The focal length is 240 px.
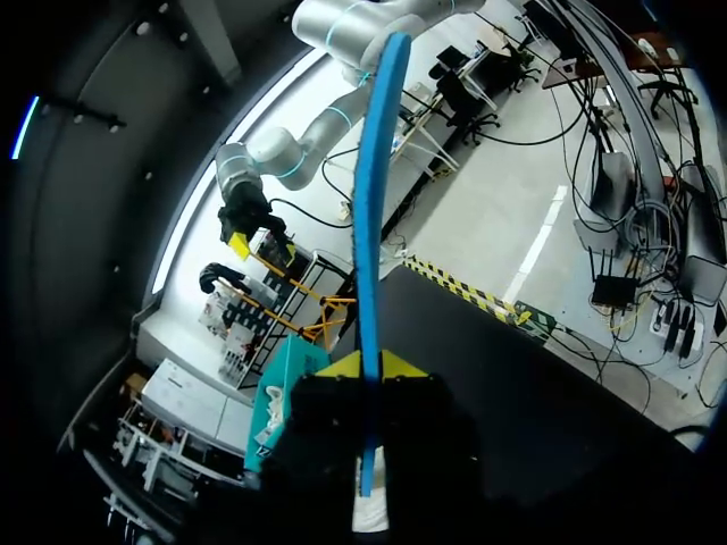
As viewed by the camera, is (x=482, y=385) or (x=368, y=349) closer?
(x=368, y=349)

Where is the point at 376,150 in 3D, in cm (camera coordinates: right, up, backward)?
(0.2, 3.6, -6.9)

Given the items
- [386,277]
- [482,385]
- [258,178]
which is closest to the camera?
[482,385]

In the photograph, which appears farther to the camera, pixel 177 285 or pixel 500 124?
pixel 177 285

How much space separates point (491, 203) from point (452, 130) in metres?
2.00

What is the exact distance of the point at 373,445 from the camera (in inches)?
3.42

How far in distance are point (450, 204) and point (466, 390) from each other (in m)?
2.35

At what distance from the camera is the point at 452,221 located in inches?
85.26

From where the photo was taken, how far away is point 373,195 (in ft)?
0.24

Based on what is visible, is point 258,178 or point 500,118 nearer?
point 258,178

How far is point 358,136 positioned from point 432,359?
3.17 m

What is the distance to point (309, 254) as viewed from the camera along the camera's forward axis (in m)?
2.85

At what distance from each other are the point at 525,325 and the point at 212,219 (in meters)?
3.62

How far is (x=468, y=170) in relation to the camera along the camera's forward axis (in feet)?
7.93

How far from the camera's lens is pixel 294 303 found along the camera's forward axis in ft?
10.62

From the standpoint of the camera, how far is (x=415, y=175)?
3.28 meters

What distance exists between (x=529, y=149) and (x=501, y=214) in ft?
2.62

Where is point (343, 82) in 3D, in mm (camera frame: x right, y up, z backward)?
(-362, 2653, -2669)

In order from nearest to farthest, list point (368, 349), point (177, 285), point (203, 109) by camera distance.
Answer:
1. point (368, 349)
2. point (203, 109)
3. point (177, 285)

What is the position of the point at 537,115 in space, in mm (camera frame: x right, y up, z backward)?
(1805, 1622, -1677)

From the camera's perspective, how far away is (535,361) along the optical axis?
24.1 cm

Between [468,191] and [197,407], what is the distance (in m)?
4.28

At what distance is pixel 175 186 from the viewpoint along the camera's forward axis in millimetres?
2299
